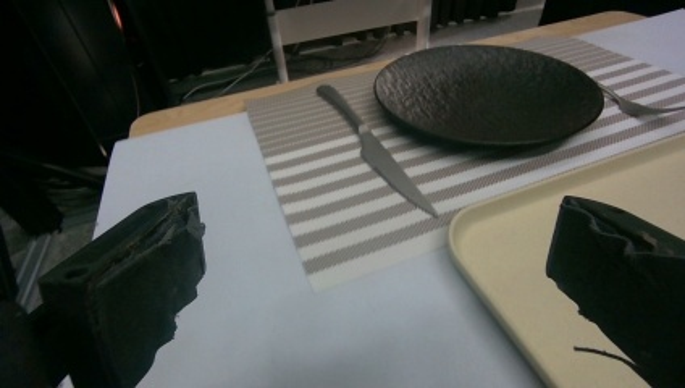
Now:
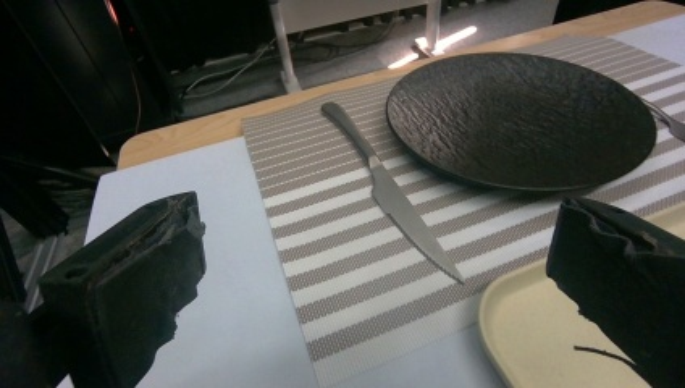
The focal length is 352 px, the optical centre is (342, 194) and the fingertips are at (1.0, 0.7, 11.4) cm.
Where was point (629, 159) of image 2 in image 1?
[580, 122]
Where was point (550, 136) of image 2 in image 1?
[516, 109]
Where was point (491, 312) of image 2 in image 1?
[460, 235]
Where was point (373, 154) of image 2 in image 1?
[362, 124]
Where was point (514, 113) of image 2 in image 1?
[487, 93]
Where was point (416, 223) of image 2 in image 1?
[398, 175]
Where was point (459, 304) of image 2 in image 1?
[434, 232]
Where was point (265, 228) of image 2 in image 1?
[266, 180]
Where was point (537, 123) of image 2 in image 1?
[506, 100]
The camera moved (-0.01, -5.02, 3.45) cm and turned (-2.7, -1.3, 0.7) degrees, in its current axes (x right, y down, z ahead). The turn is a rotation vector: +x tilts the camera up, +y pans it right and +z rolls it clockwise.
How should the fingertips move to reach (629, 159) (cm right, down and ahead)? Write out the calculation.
Match in image 1: (580, 122)
Lens distortion: small
Without the rotation = (580, 122) rotated by (2.7, 1.3, -0.7) degrees = (594, 100)
Shift in y = 100 - 159 = -59 px
Pixels from centre = 100 - 194 = -94 px
Depth = (focal length * move down - pixels from centre * move ahead) / shift = (352 * (-5.02) - (-94) * 3.45) / (-59) = (-1767.04 - (-324.3)) / (-59) = -1442.74 / (-59) = 24.5 cm
Right of the camera ~ 20.2 cm
Down from the camera ~ -2.5 cm
Offset = (right, down, depth) - fingertips = (20.2, -2.5, 24.5) - (1.0, 0.7, 11.4) = (19.2, -3.2, 13.1) cm
Between the fingers? no
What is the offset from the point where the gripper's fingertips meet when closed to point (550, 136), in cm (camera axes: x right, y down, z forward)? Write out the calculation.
Match in image 1: (516, 109)
Lens distortion: small
Without the rotation = (516, 109) rotated by (2.7, 1.3, -0.7) degrees = (527, 88)
Shift in y = 88 - 136 = -48 px
Pixels from centre = 88 - 194 = -106 px
Depth = (focal length * move down - pixels from centre * move ahead) / shift = (352 * (-5.02) - (-106) * 3.45) / (-48) = (-1767.04 - (-365.7)) / (-48) = -1401.34 / (-48) = 29.2 cm
Right of the camera ~ 17.4 cm
Down from the camera ~ -4.9 cm
Offset = (right, down, depth) - fingertips = (17.4, -4.9, 29.2) - (1.0, 0.7, 11.4) = (16.4, -5.6, 17.8) cm
Between the fingers? no
